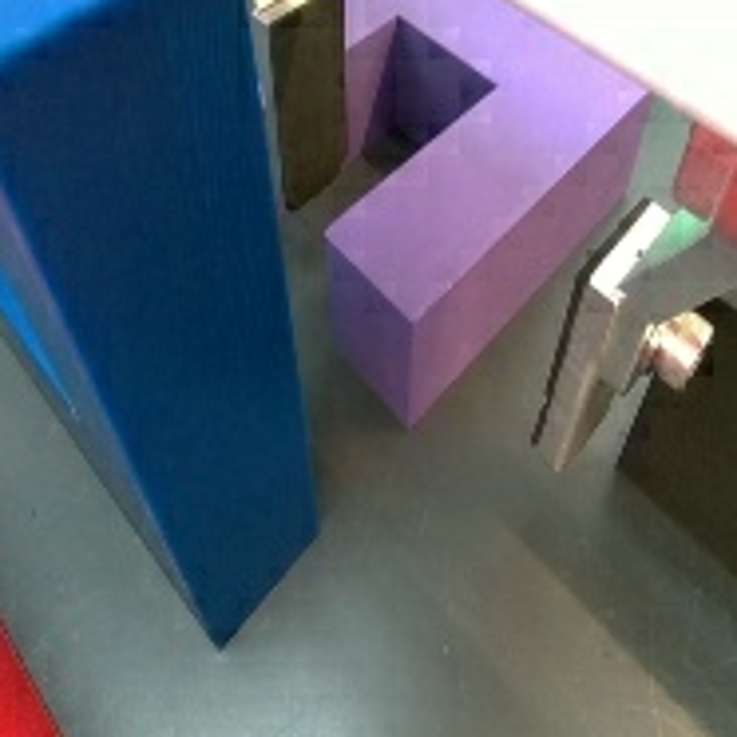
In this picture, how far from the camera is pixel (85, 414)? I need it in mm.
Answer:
~101 mm
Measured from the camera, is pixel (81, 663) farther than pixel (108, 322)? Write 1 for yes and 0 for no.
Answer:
1
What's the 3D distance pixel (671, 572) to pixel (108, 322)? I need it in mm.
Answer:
~123 mm
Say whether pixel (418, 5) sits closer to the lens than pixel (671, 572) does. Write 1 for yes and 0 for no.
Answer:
0
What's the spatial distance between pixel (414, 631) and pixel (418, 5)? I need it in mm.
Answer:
~142 mm
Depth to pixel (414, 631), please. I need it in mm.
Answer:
~131 mm
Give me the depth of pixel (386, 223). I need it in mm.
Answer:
~148 mm
